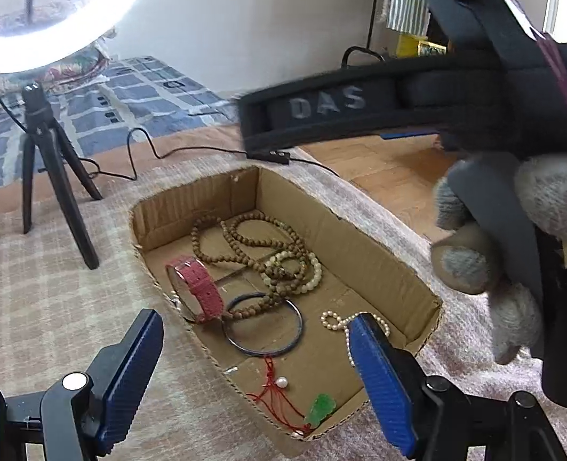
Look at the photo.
Operator: What's the depth to pixel column 337, row 330 in mm?
Robot: 279
Operator: What's the as-the-crow-flies distance from pixel column 88, row 334 to pixel column 293, row 232 in mm?
Robot: 236
Operator: which is deeper pixel column 293, row 232 or pixel column 23, row 44
Robot: pixel column 293, row 232
Operator: Of pixel column 108, row 153 and pixel column 432, row 122, which lies nearer to the camera?
Robot: pixel column 432, row 122
